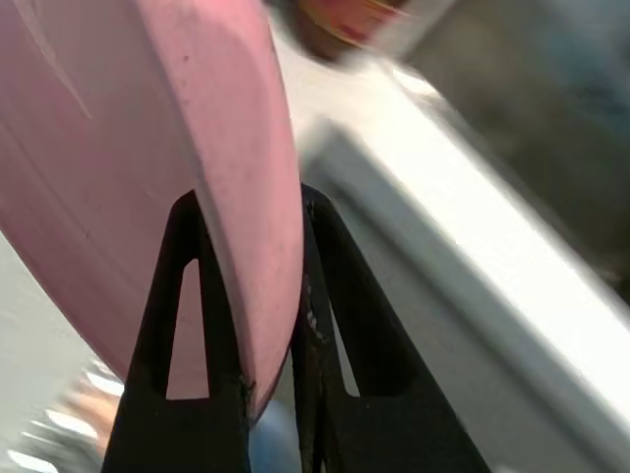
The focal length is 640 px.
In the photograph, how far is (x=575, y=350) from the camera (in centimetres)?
54.2

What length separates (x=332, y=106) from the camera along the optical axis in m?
0.482

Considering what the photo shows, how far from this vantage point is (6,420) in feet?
0.850

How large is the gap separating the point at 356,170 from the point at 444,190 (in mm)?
80

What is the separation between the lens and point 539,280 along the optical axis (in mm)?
544

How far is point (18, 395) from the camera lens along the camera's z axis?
26.5 cm

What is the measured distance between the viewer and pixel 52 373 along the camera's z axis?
0.912 ft

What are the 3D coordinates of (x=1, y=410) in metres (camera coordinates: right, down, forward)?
(-0.137, 0.076, 0.259)

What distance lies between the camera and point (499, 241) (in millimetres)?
535

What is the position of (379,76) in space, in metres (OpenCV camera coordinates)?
(0.048, -0.128, 0.521)

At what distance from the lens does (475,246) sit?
52.1cm

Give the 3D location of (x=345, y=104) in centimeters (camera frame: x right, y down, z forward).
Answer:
(2.1, -10.0, 49.0)

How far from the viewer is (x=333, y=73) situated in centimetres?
49.0
